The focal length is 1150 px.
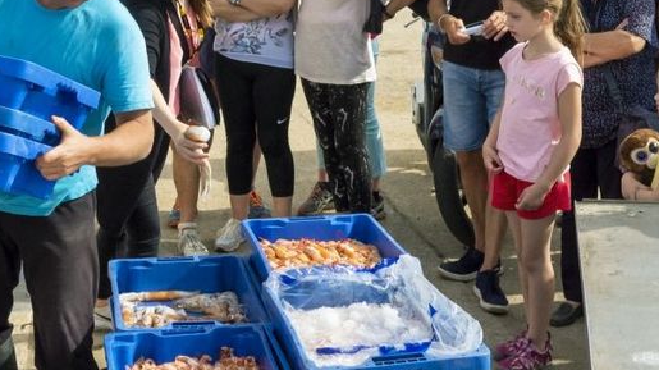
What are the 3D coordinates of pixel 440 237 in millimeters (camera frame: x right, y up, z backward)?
(610, -287, -6418)

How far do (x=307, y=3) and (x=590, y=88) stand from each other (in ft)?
4.63

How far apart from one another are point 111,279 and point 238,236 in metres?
2.03

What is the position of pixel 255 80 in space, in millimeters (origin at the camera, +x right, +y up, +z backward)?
(-366, 517, -5657)

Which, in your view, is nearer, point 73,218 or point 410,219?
point 73,218

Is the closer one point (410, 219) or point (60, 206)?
point (60, 206)

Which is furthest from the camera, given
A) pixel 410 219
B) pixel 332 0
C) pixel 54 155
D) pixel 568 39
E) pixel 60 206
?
pixel 410 219

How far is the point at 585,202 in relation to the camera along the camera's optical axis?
4110 mm

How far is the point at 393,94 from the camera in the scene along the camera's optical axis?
997 cm

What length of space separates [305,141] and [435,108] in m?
2.27

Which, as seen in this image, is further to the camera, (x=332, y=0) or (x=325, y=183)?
(x=325, y=183)

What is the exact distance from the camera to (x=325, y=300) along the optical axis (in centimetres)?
383

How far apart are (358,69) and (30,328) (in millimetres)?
1977

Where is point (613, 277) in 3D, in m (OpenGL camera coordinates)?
(0.83, -0.27, -3.46)

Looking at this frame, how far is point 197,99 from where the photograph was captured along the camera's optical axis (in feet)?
15.0

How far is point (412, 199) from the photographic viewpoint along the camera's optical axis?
7090 mm

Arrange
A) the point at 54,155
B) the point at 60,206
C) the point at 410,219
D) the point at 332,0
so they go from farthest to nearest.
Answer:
the point at 410,219
the point at 332,0
the point at 60,206
the point at 54,155

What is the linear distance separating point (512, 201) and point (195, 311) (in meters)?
1.47

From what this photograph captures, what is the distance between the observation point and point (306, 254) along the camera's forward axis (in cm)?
421

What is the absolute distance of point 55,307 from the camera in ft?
11.5

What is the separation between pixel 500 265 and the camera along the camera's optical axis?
5.75 meters

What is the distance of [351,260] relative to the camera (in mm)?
4219

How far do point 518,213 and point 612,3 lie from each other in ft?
3.33
